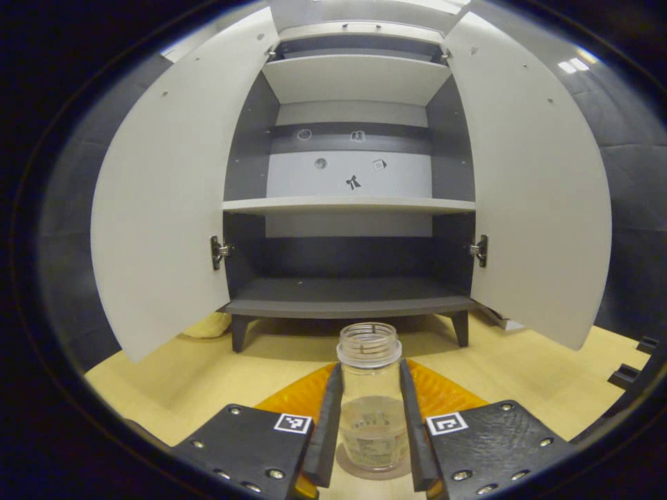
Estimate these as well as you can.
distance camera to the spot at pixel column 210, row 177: 0.326 m.
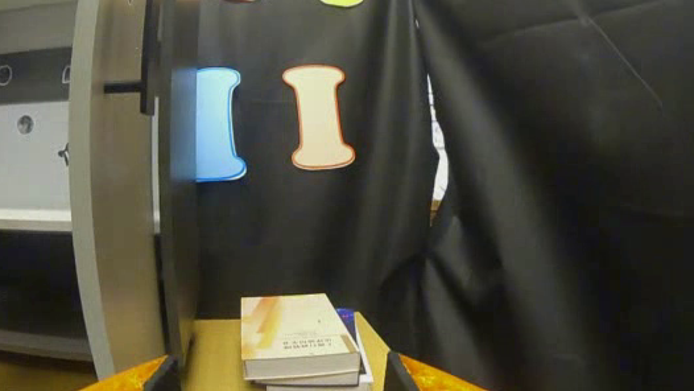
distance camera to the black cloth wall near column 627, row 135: 0.587 m.
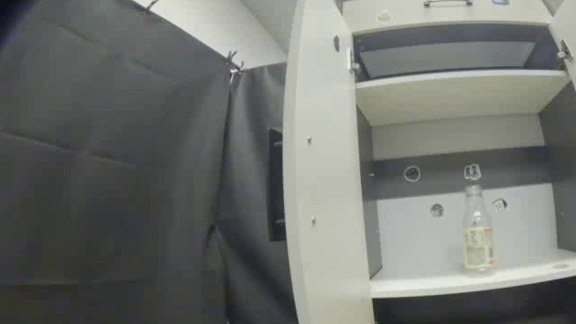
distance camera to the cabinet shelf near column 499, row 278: 0.397 m.
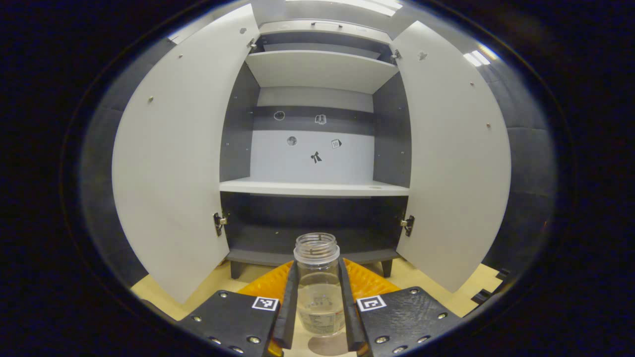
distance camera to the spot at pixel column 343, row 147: 0.625 m.
